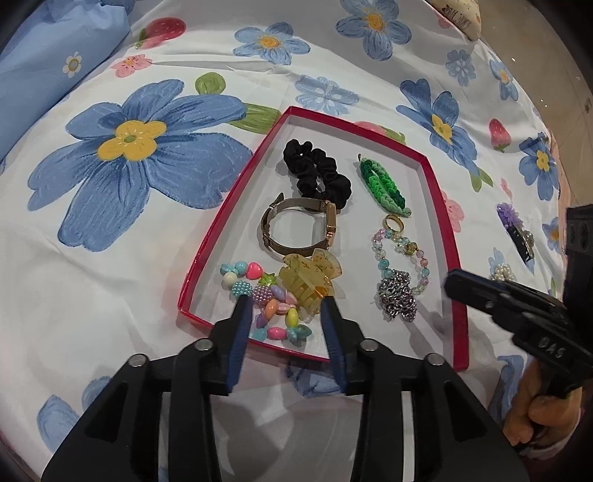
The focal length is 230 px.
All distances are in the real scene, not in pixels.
The spot at pixel 281,234 lies at a distance from the spot at pixel 351,237 of about 2.5 in.
The spot at pixel 377,133 lies at a distance from the spot at pixel 425,265 of about 7.6 in.
The spot at pixel 139,119 lies at a distance from the spot at pixel 313,114 of about 9.0 in.
Looking through the camera, the spot at pixel 425,265 is about 7.7 in away.
From the camera's viewpoint, the closer of the spot at pixel 313,114 and the spot at pixel 281,234 is the spot at pixel 281,234.
As for the spot at pixel 139,119 and the spot at pixel 242,100, the farther away is the spot at pixel 242,100.
Measured from the camera, the spot at pixel 377,133 is 10.8 in away.
